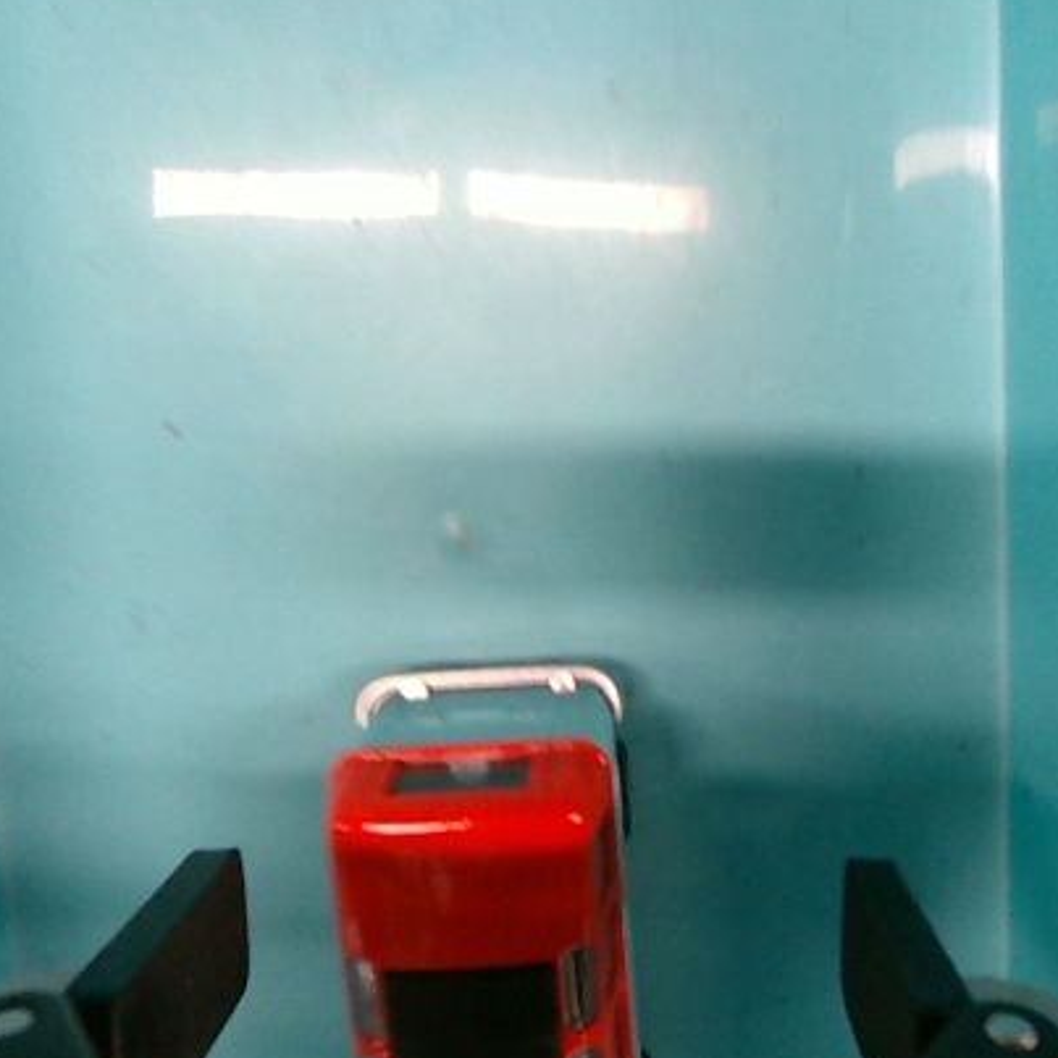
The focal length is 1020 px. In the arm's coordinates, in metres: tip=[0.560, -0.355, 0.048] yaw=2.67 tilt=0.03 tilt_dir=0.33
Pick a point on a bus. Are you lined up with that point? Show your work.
Bus: at (476, 930)
Where the gripper would land: (553, 883)
Error right in the image ≈ -0.010 m
Error up in the image ≈ 0.000 m
Image right, in the arm's axes = (cos(yaw), sin(yaw)) = (cos(2.67), sin(2.67)) = (-0.891, 0.454)
Image up, in the arm's axes = (-sin(yaw), cos(yaw)) = (-0.454, -0.891)
Move = error right × image right + error up × image up = -0.010 × (-0.891, 0.454) + 0.000 × (-0.454, -0.891) = (0.009, -0.005) m
Goal = tip + move = (0.560, -0.355) + (0.009, -0.005) = (0.569, -0.360) m
Length of the move = √(0.009² + (-0.005)²) = 0.010 m
Lined up (within 0.02 m)? 0.010 < 0.02, so yes
